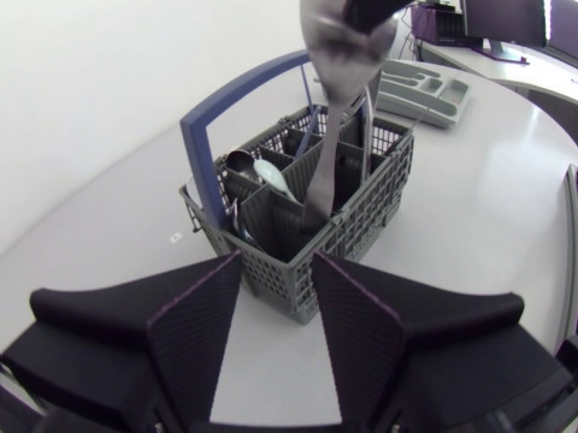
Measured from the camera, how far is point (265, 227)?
25.6 cm

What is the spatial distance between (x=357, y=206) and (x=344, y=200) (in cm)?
11.2

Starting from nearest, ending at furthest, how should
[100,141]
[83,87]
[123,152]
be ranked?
[83,87]
[100,141]
[123,152]

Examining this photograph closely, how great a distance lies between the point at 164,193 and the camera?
460 mm

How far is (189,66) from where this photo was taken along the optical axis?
24.74 inches

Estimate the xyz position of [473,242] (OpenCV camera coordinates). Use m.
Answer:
(0.237, 0.037, 0.292)

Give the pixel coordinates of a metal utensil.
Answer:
[325, 158]

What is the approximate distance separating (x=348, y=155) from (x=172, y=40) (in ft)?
1.954

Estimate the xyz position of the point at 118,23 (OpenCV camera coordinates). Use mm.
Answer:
(-401, -449, 427)

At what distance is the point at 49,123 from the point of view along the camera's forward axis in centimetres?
41.5

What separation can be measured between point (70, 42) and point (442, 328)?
72.5cm

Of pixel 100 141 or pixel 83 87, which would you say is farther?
pixel 100 141

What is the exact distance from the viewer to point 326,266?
96 millimetres

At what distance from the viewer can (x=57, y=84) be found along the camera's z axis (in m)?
0.390

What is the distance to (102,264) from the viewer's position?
35.4 cm

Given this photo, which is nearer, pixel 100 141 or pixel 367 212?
pixel 367 212

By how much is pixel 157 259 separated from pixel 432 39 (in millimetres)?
1492

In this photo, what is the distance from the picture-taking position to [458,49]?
100.4 centimetres
